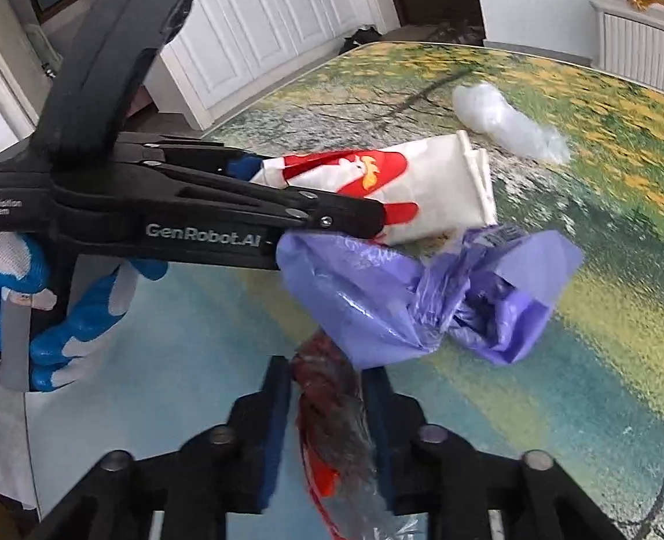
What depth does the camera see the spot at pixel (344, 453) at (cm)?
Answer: roughly 10.6cm
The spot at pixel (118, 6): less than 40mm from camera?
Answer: no
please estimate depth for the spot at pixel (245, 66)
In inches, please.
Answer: roughly 71.5in
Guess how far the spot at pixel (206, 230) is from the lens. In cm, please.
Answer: roughly 9.7cm
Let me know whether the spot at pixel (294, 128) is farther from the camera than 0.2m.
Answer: yes
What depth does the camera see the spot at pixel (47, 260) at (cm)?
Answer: roughly 9.1cm
